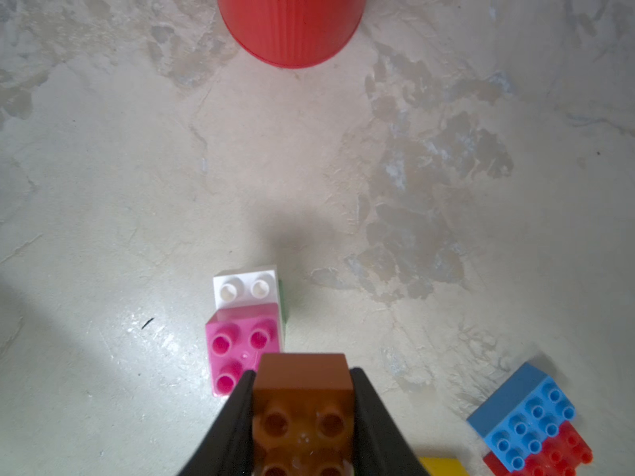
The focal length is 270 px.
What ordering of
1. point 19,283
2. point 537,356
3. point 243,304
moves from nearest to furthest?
point 243,304, point 19,283, point 537,356

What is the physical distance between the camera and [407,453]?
0.063 metres

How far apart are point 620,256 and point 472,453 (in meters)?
0.189

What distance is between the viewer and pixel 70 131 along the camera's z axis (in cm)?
17.9

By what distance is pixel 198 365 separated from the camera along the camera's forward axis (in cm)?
19.5

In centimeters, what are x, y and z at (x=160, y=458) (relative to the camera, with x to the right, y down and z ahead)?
(-11.7, 15.4, 19.5)

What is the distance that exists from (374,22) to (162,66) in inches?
6.21

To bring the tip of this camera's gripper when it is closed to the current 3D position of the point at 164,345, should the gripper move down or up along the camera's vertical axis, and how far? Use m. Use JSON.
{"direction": "down", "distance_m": 0.024}

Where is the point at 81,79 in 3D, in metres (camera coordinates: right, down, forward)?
(-0.166, -0.104, 0.178)

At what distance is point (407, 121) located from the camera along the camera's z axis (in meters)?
0.206

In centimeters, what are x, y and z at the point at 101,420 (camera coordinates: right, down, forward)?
(-15.8, 12.4, 18.9)

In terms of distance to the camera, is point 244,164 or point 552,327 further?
point 552,327

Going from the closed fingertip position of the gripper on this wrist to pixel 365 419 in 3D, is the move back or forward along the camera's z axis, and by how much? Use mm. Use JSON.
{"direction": "back", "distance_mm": 22}

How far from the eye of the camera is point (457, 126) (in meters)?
0.210

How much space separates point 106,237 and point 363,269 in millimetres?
188

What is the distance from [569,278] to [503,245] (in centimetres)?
6.1

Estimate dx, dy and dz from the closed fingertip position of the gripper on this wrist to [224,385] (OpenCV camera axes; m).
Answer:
(-0.041, 0.017, 0.033)

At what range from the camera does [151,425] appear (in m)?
0.193

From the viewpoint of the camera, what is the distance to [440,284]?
0.696 ft

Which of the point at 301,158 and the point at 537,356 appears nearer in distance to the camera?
the point at 301,158

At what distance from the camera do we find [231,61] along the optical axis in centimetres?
19.0

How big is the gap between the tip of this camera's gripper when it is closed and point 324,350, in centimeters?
11.4

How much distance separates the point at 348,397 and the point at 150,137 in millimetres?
200

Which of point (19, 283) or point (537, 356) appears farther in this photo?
point (537, 356)

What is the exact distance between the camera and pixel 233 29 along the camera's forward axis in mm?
180

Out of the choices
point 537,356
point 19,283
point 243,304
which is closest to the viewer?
point 243,304

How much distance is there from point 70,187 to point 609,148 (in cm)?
41.0
